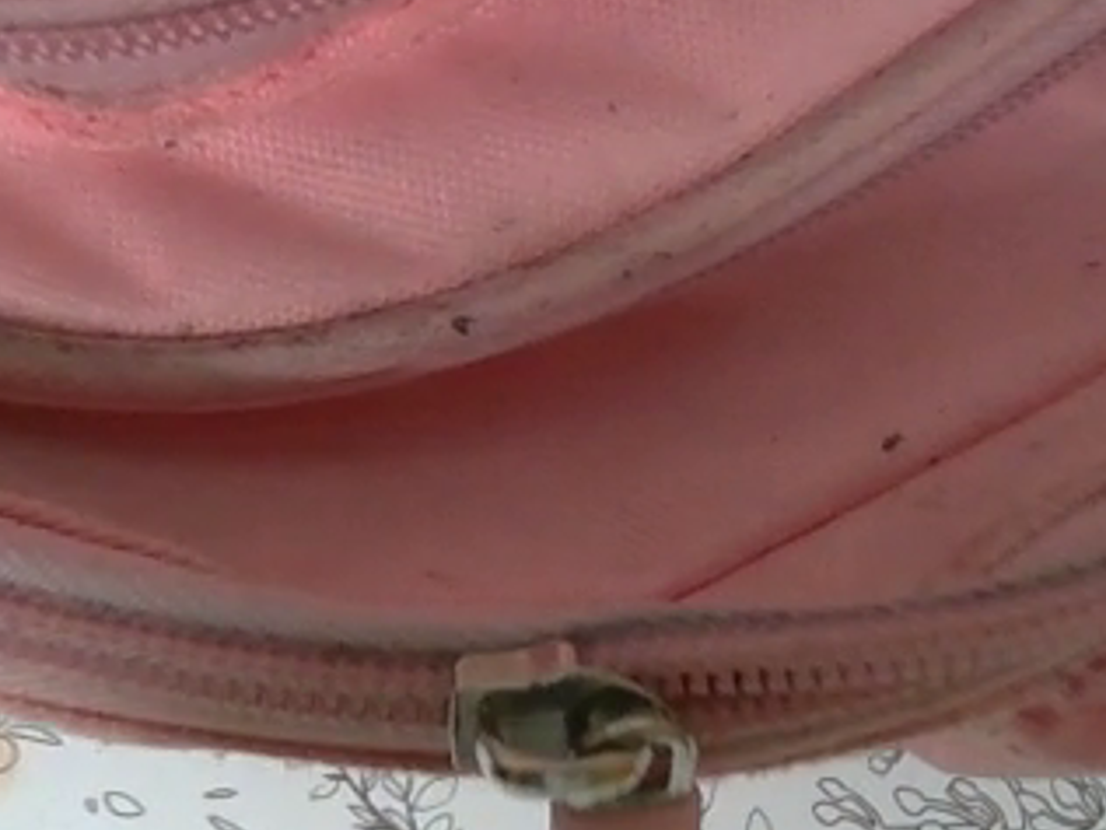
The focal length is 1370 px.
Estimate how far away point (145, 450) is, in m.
0.134
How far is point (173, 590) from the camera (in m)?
0.100
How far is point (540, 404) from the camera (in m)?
0.135
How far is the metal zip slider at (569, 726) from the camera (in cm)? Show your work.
Physical size ≈ 1.7 cm
Edges: (453, 726), (680, 726)
Apparent size = 680 - 453 = 227 px
Distance from the camera = focal length * physical size / apparent size = 1370 * 1.7 / 227 = 10.3 cm
